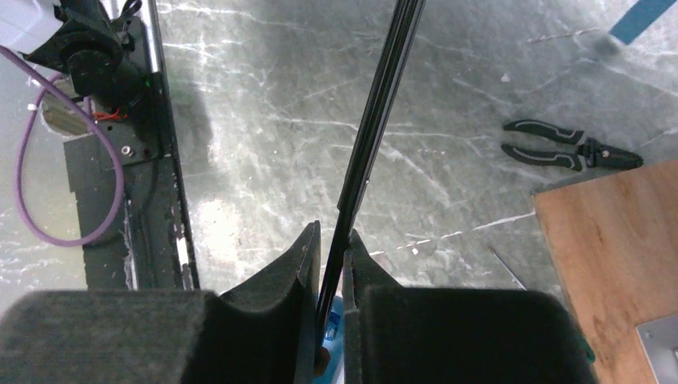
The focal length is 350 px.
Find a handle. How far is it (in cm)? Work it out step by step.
Pixel: (532, 127)
Opposite edges: (510, 123), (584, 139)
Size in pixels = sqrt((584 - 510)^2 + (139 - 123)^2) = 76 px
Actual size: about 9.7 cm
Distance from the camera = focal length * actual size / size in pixels = 350 * 9.7 / 76 = 44.7 cm
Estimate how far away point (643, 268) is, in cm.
40.6
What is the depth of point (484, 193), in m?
0.429
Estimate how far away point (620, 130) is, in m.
0.448
